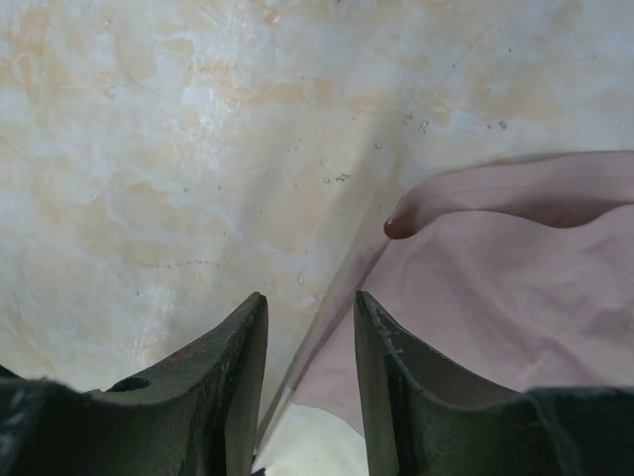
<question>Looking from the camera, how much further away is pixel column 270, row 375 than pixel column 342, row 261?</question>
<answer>35 millimeters.</answer>
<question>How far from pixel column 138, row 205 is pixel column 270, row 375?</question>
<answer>About 111 millimeters.</answer>
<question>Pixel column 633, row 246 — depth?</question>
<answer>The camera is 156 millimeters from pixel column 633, row 246.</answer>
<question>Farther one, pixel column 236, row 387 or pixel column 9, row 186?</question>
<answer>Pixel column 9, row 186, by depth.</answer>
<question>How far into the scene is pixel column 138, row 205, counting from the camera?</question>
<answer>Pixel column 138, row 205 sits about 215 millimeters away.</answer>
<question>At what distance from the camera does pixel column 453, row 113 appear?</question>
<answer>Somewhere near 159 millimeters.</answer>
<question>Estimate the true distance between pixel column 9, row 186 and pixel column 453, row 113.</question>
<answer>About 234 millimeters, straight-line.</answer>
